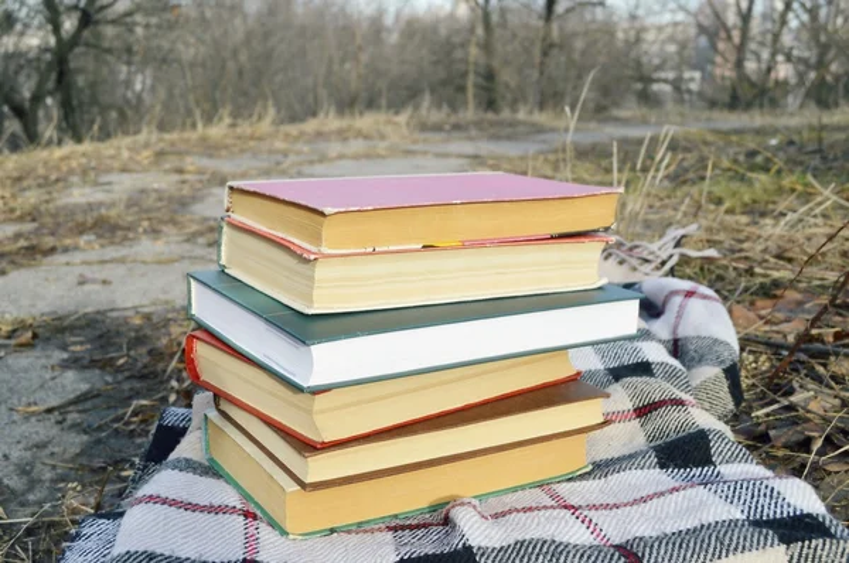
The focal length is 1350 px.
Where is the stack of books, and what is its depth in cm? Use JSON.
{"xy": [402, 343], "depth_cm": 74.8}
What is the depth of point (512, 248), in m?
0.80
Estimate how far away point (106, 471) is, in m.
1.05
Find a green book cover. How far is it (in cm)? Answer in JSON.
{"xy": [392, 317], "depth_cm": 75.6}
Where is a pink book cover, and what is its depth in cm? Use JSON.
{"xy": [413, 190], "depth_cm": 81.6}
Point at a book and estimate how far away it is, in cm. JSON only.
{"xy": [401, 330], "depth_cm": 74.2}
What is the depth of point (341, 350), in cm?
72.4
